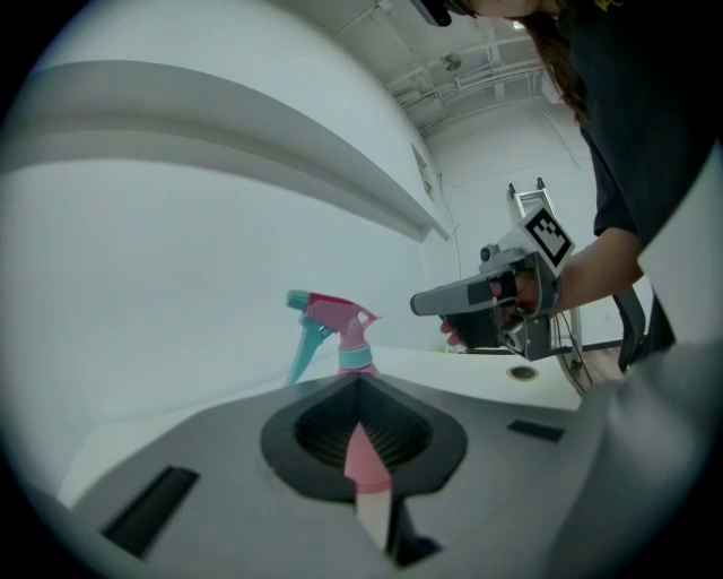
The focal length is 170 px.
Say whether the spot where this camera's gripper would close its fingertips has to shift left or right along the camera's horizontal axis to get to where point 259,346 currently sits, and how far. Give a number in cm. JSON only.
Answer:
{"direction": "left", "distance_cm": 26.2}

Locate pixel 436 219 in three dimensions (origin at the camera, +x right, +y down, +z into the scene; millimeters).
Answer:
(644, -590, 1313)

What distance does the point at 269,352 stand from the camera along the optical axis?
401 millimetres

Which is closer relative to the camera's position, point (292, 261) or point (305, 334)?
point (305, 334)

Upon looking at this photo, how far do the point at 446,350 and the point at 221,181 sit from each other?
6.429 feet

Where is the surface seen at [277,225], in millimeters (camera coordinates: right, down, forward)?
(-239, -185, 448)

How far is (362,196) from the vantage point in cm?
78.7

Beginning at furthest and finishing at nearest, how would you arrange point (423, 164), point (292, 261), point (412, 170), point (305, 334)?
point (423, 164) > point (412, 170) > point (292, 261) > point (305, 334)

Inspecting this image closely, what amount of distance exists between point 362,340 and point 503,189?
2413mm

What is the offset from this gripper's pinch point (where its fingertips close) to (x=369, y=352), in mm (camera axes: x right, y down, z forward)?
(0, 0, 31)

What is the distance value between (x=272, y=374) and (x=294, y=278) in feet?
0.898

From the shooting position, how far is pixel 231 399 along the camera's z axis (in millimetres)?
286

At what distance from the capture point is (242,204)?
369mm

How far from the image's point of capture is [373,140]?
62.9cm

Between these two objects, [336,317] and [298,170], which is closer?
[336,317]

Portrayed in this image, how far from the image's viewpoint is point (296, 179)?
50.3 centimetres

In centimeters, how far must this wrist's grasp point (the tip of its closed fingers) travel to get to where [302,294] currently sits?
7.2

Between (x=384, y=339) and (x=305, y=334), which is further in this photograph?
(x=384, y=339)

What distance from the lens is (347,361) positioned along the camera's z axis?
5.24 inches

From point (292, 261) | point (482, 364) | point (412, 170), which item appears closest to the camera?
point (482, 364)

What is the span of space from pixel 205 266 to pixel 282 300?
0.213m

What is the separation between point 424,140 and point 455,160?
0.525m

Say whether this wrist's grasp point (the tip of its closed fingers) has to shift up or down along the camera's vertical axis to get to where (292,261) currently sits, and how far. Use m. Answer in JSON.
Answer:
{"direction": "up", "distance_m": 0.135}

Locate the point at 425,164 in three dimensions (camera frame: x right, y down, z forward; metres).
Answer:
(0.700, -1.348, 1.532)

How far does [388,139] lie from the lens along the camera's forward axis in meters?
0.778

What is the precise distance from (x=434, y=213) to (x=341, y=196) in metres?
0.963

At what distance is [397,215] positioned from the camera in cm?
107.8
